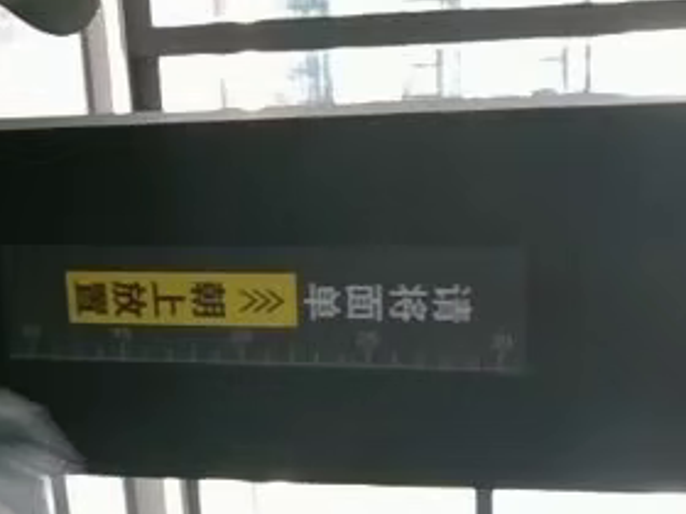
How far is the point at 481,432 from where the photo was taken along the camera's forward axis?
389 millimetres

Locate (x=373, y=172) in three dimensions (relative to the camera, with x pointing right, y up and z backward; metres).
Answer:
(0.010, 0.030, -0.371)

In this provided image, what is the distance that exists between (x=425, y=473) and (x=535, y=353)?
6.1 centimetres

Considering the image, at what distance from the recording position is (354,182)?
37.4cm

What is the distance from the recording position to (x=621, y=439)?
38.4 cm

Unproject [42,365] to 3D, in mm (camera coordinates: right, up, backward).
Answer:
(-119, -43, -408)

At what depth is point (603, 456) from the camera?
15.21 inches

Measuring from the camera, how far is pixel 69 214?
39.2 centimetres

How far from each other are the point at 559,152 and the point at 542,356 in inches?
2.82

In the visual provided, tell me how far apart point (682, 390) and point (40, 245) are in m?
0.237

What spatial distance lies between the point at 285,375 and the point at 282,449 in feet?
0.097

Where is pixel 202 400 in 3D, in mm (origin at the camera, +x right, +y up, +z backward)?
(-54, -54, -401)

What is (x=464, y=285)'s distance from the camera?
0.376 metres

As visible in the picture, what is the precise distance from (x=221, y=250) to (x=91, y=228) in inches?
2.01

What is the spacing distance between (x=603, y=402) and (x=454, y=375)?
0.052m

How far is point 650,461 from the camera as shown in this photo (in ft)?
1.262

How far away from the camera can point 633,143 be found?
358 millimetres

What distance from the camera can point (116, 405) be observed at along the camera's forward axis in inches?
16.05
